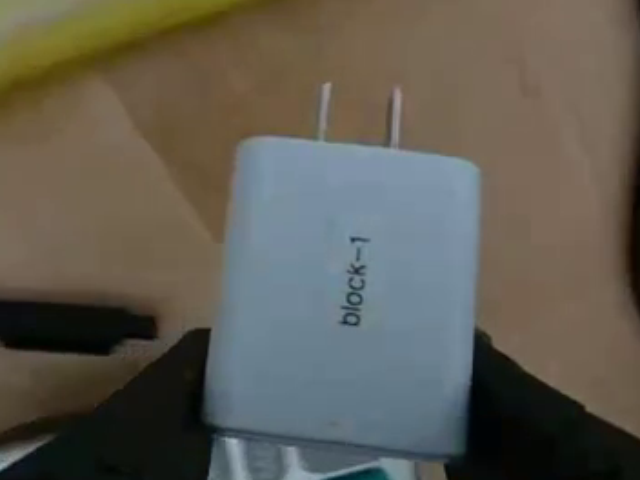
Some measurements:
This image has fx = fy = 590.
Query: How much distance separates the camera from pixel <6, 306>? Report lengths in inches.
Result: 5.8 inches
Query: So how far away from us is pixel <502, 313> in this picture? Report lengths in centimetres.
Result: 16.3 centimetres
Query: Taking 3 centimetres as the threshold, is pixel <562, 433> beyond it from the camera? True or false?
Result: True
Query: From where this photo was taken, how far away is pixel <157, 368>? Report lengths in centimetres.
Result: 8.3 centimetres
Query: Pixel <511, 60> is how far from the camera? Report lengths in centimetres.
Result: 14.8 centimetres
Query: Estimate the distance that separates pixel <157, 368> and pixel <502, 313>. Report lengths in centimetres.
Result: 10.8 centimetres
